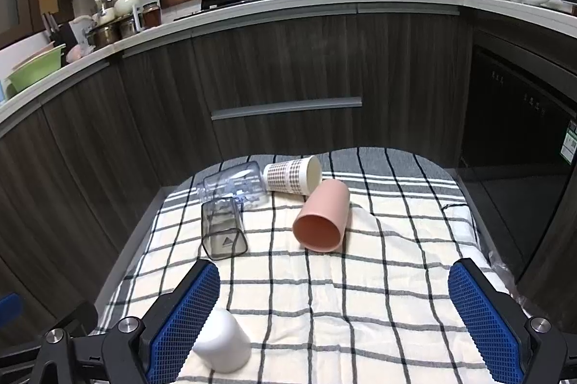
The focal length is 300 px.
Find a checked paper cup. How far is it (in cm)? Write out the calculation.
Location: (291, 176)
Endpoints: (290, 160), (296, 194)
Apparent size = sqrt((296 - 290)^2 + (194 - 160)^2) = 35 px
True size: about 6.1 cm
Depth = focal length * true size / apparent size = 300 * 6.1 / 35 = 52.3 cm
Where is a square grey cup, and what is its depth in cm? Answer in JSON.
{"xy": [222, 228], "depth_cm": 41.1}
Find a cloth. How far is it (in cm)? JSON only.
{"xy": [354, 354], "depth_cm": 30.0}
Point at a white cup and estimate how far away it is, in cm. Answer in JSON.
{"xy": [225, 340], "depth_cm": 26.5}
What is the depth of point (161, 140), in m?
1.158
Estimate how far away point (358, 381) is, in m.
0.271
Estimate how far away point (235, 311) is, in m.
0.357
